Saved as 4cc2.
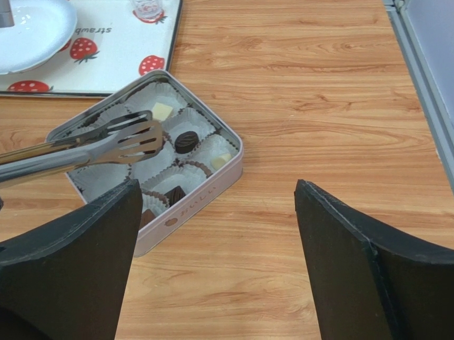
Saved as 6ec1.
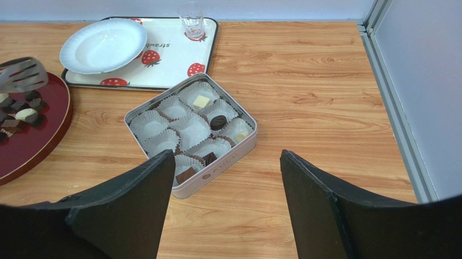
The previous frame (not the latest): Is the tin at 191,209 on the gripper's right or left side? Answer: left
